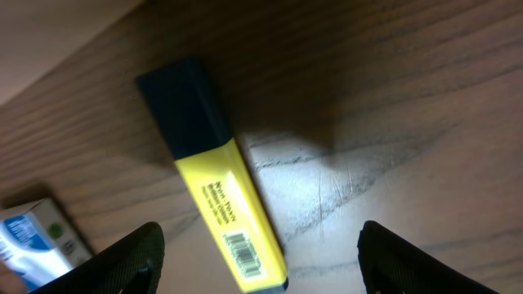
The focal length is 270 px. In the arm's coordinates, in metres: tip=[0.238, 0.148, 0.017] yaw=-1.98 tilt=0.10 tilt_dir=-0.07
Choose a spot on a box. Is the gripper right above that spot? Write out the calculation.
Box: at (44, 250)
Where the gripper would land: (260, 214)
Error right in the picture ≈ -0.098 m
Error up in the picture ≈ -0.020 m
Picture right, in the arm's axes = (cos(yaw), sin(yaw)) = (cos(-1.98), sin(-1.98)) = (-0.398, -0.917)
Picture up, in the arm's axes = (-sin(yaw), cos(yaw)) = (0.917, -0.398)
Move = error right × picture right + error up × picture up = -0.098 × (-0.398, -0.917) + (-0.020) × (0.917, -0.398) = (0.021, 0.098) m
Target = tip + move = (0.238, 0.148) + (0.021, 0.098) = (0.259, 0.246) m
Distance to move = √(0.021² + 0.098²) = 0.100 m
Lined up (within 0.02 m)? 0.100 ≥ 0.02, so no
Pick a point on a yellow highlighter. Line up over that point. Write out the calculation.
Yellow highlighter: at (175, 86)
Where the gripper would land: (260, 214)
Error right in the picture ≈ -0.029 m
Error up in the picture ≈ 0.054 m
Picture right, in the arm's axes = (cos(yaw), sin(yaw)) = (cos(-1.98), sin(-1.98)) = (-0.398, -0.917)
Picture up, in the arm's axes = (-sin(yaw), cos(yaw)) = (0.917, -0.398)
Move = error right × picture right + error up × picture up = -0.029 × (-0.398, -0.917) + 0.054 × (0.917, -0.398) = (0.061, 0.005) m
Target = tip + move = (0.238, 0.148) + (0.061, 0.005) = (0.299, 0.153) m
Distance to move = √(0.061² + 0.005²) = 0.061 m
Lined up already (within 0.02 m)? 0.061 ≥ 0.02, so no
